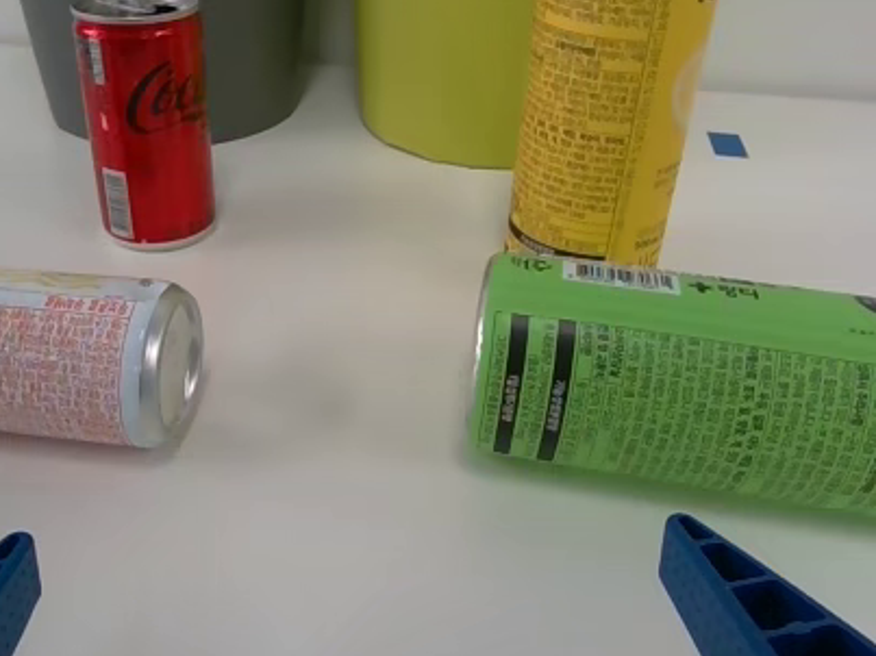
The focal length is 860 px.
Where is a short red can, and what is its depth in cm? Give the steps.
Pixel: (146, 120)
Edge pixels: (86, 123), (205, 112)
Size in pixels = √((205 − 86)² + (123 − 112)²) = 120 px
Physical size ≈ 5.0 cm
Depth = focal length × physical size / size in pixels = 860 × 5.0 / 120 = 35.8 cm
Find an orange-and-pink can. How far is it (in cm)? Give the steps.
Pixel: (22, 355)
Edge pixels: (7, 430), (21, 270)
Size in pixels = √((21 − 7)² + (430 − 270)²) = 161 px
Physical size ≈ 5.0 cm
Depth = focal length × physical size / size in pixels = 860 × 5.0 / 161 = 26.7 cm
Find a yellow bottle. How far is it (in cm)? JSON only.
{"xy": [620, 20], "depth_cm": 28.6}
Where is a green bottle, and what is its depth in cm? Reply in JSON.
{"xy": [681, 376], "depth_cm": 23.1}
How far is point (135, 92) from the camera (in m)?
0.344
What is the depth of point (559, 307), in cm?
24.1
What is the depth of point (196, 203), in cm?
38.6
